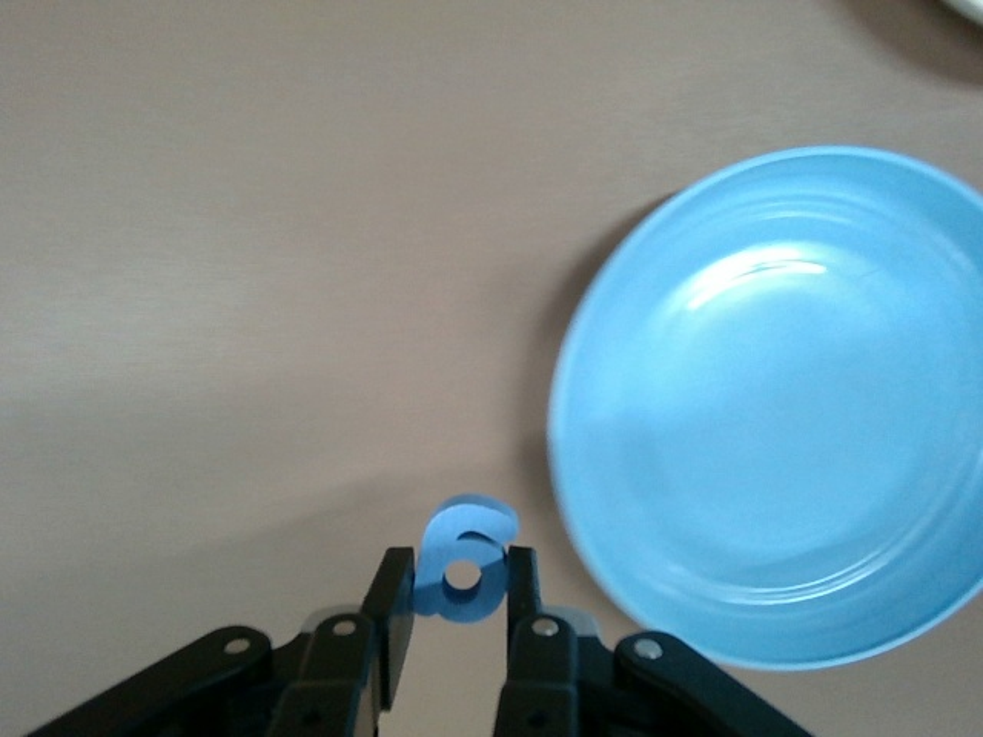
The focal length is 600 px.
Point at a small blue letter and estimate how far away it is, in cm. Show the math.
Pixel: (464, 558)
Edges: (453, 620), (476, 495)
Size in the image = √((476 - 453)² + (620 - 495)²) = 127 px
Physical size ≈ 3.2 cm
Depth = focal length · physical size / size in the image = 600 · 3.2 / 127 = 15.1 cm
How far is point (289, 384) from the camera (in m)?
0.231
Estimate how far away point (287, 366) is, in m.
0.230
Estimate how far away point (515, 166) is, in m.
0.226
